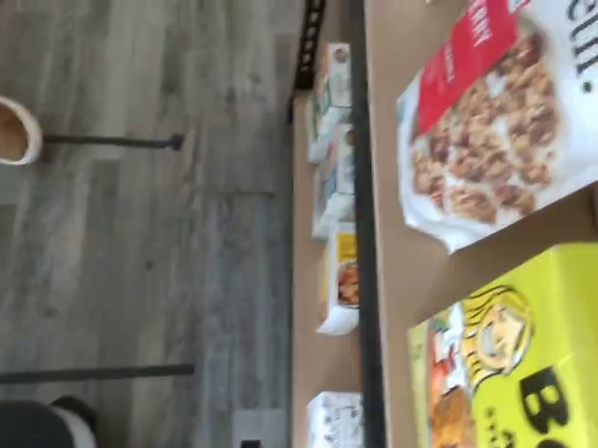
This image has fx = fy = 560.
Depth estimate for the grey wood floor @ (141, 234), please. Answer in a sentence.
It's 1095 mm away.

Please identify which of the surface at (276, 387) and the surface at (477, 330) is nearest the camera. Answer in a sentence.
The surface at (477, 330) sits closer.

I'd like the distance from the camera to the surface at (20, 192). Tell me briefly.
Around 1106 mm.

